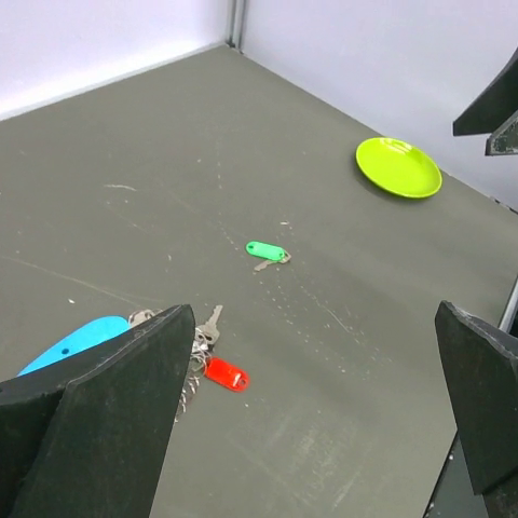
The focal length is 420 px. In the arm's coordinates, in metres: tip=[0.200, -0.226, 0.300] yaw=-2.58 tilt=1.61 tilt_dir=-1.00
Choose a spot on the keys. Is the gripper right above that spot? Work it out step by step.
Keys: pixel (209, 324)
Going straight down, the gripper lands at: (239, 502)
Offset right in the picture ≈ -0.054 m
Offset up in the picture ≈ 0.168 m
Picture right, in the arm's axes = (cos(yaw), sin(yaw)) = (cos(-2.58), sin(-2.58)) = (-0.846, -0.533)
Picture up, in the arm's axes = (-sin(yaw), cos(yaw)) = (0.533, -0.846)
Move = offset right * picture right + offset up * picture up = -0.054 * (-0.846, -0.533) + 0.168 * (0.533, -0.846) = (0.135, -0.113) m
Goal = tip + move = (0.200, -0.226) + (0.135, -0.113) = (0.335, -0.339) m
Distance to move = sqrt(0.135^2 + (-0.113)^2) = 0.176 m
Lined up (within 0.02 m)? 0.176 >= 0.02, so no
